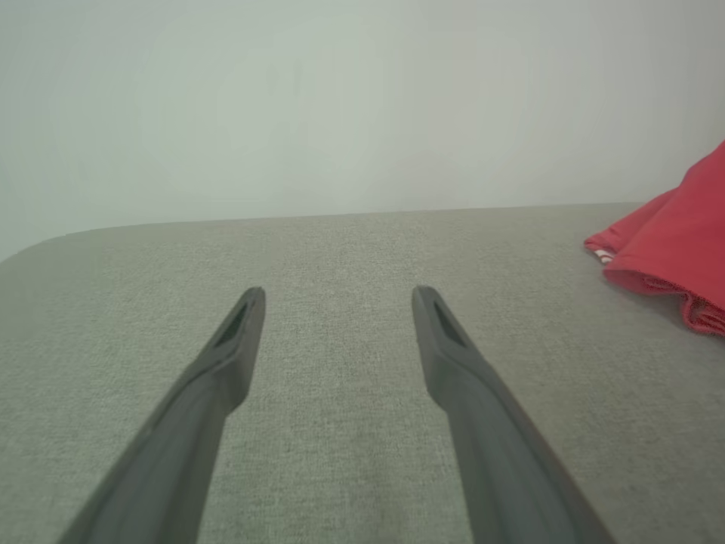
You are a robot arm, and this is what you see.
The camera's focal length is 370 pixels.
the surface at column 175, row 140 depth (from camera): 51.8 centimeters
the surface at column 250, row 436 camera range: 17.5 centimeters
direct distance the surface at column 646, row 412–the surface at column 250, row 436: 20.4 centimeters
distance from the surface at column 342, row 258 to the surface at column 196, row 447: 26.4 centimeters
